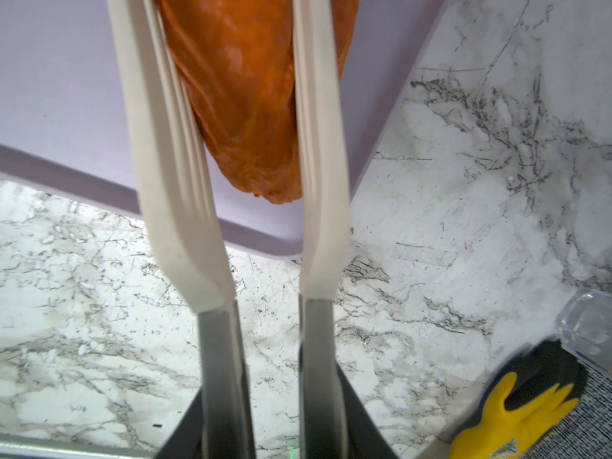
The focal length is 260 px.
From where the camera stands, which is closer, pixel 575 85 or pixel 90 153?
pixel 90 153

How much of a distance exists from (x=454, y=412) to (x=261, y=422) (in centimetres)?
22.0

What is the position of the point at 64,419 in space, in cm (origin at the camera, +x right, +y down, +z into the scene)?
(-17.4, 12.7, 17.0)

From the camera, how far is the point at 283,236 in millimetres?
162

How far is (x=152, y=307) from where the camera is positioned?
15.9 centimetres

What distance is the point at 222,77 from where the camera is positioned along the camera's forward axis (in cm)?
6.3

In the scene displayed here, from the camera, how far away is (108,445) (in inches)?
7.49

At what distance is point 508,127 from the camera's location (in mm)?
185

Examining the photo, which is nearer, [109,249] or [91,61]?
[91,61]

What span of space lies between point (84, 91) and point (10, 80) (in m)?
0.028

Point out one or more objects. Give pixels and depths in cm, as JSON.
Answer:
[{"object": "lilac tray", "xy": [22, 79], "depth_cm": 9.8}, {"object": "orange-brown bread", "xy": [243, 100], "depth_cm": 6.5}]

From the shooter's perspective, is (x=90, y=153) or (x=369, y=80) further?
(x=369, y=80)

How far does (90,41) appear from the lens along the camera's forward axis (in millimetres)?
101

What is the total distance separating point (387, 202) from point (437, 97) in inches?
2.55

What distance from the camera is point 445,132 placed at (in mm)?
172

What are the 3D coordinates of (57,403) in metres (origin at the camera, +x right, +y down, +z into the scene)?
(-0.173, 0.113, 0.164)

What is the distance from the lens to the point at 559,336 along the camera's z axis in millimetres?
300

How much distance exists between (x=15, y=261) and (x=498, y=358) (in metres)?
0.408
